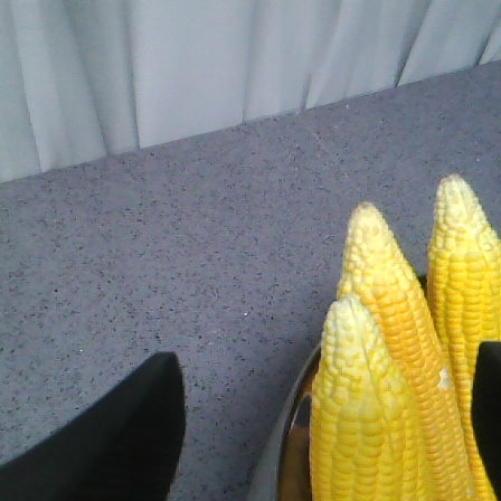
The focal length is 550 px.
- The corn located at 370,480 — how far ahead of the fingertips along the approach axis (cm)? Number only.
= 5.3
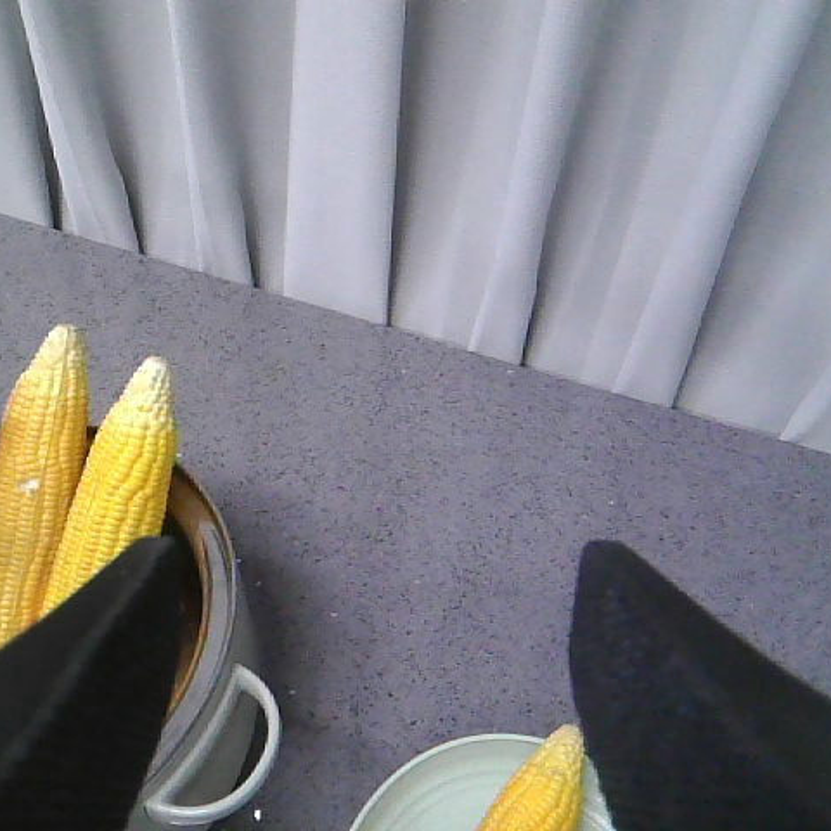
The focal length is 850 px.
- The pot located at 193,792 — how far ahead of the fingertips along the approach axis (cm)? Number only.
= 20.0
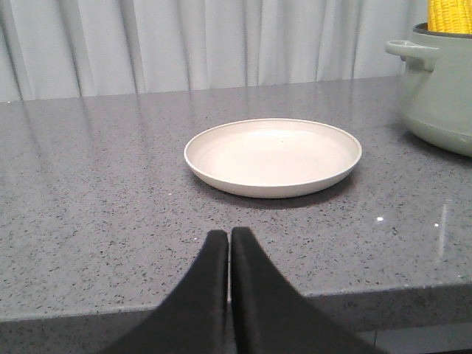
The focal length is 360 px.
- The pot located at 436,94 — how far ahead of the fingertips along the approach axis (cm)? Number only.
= 29.2
